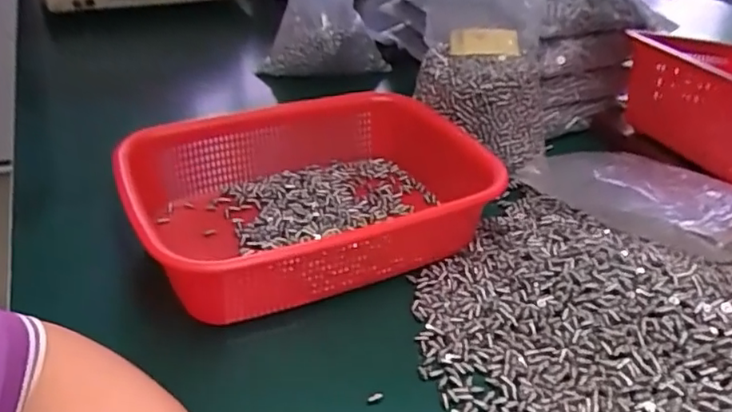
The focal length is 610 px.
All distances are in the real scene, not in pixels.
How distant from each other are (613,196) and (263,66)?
1.598ft

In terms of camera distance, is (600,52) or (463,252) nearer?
(463,252)

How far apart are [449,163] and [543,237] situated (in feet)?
0.353

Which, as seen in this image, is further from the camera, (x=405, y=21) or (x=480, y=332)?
(x=405, y=21)

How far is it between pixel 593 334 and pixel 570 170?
0.669 feet

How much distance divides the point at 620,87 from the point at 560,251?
329mm

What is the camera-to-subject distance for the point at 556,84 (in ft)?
2.168

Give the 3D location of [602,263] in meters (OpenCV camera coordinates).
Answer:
(0.173, 0.042, 0.445)

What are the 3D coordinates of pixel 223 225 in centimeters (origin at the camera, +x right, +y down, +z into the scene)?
(-12.1, 1.7, 51.8)

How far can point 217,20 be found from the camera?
3.194 feet

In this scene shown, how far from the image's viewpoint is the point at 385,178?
1.954 ft

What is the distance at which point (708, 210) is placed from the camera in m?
0.456

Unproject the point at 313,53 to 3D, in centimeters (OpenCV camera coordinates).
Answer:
(-6.6, -19.2, 76.3)

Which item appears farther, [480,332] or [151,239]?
[480,332]

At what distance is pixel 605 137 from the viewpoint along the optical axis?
68.1cm

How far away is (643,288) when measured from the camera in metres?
0.417

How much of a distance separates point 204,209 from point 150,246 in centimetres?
14.7

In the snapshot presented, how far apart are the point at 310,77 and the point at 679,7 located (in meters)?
0.896

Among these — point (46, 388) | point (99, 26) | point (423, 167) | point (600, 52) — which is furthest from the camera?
point (99, 26)

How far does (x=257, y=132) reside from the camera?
548mm

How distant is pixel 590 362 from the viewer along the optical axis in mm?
395

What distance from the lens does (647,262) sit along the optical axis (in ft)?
1.425

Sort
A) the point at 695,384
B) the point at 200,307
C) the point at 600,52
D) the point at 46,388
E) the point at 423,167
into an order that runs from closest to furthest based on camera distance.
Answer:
1. the point at 46,388
2. the point at 695,384
3. the point at 200,307
4. the point at 423,167
5. the point at 600,52
